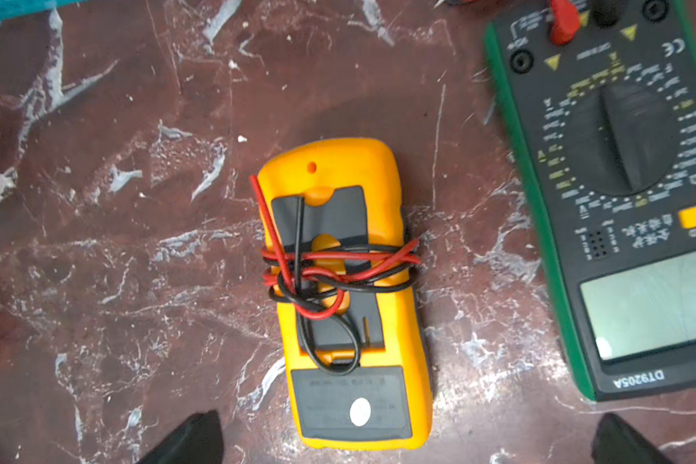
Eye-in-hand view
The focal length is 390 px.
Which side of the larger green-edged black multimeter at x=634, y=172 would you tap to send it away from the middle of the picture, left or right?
left

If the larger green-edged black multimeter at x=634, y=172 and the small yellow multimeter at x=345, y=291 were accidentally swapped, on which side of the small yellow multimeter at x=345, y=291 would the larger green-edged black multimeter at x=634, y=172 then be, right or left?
left

